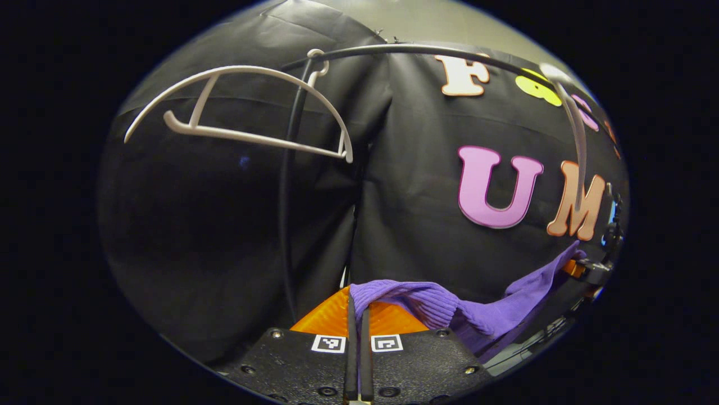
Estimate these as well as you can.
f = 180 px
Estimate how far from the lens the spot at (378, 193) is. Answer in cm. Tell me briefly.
The spot at (378, 193) is at a depth of 69.3 cm.
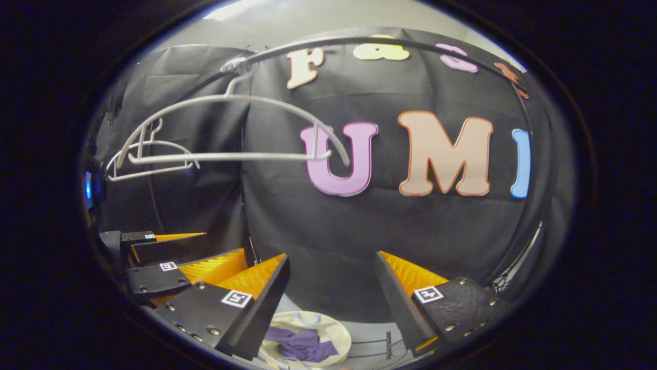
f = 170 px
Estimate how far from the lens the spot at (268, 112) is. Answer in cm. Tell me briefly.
The spot at (268, 112) is at a depth of 66.3 cm.
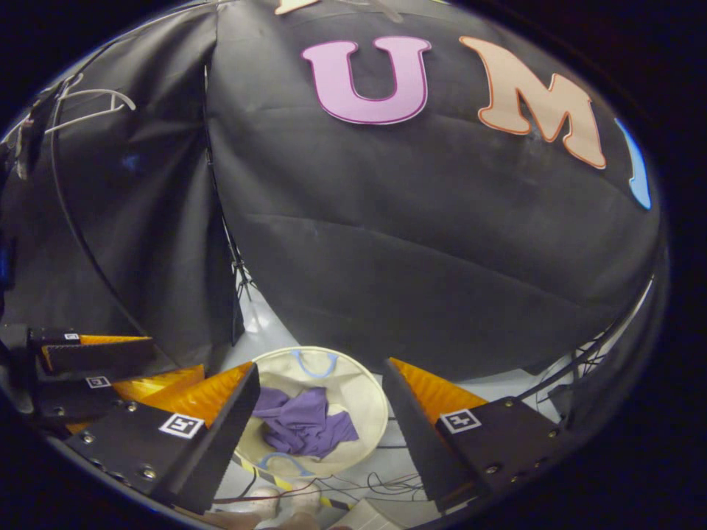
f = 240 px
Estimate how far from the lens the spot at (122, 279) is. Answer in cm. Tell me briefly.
The spot at (122, 279) is at a depth of 38.4 cm.
